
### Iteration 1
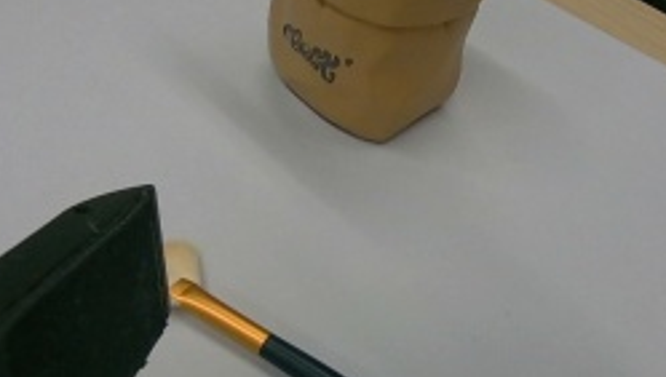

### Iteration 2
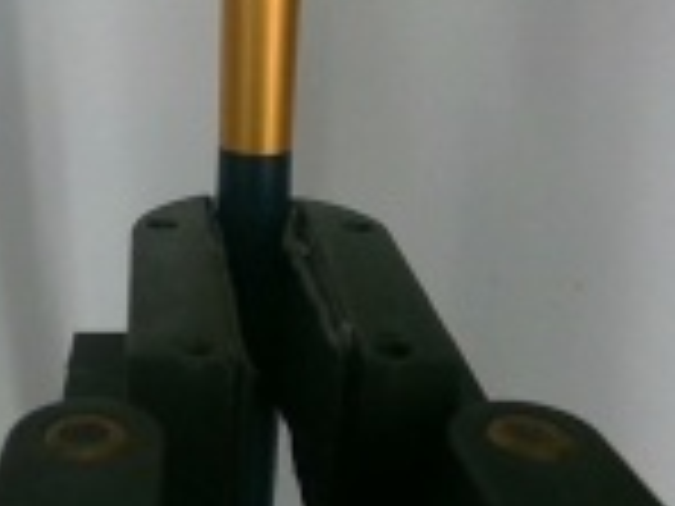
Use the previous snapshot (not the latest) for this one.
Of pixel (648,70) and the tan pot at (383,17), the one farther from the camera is pixel (648,70).
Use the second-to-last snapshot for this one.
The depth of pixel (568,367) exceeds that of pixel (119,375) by 4.3 in.
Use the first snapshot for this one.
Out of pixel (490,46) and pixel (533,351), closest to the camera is pixel (533,351).
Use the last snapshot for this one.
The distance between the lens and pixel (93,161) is 5.8 in.
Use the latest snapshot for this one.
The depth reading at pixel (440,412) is 2.9 in.
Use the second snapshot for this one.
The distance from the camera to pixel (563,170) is 6.9 in.
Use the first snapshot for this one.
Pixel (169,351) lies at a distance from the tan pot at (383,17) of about 5.0 in.
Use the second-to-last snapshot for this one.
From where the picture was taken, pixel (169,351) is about 7.1 in away.
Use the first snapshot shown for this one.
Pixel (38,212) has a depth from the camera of 8.3 in.
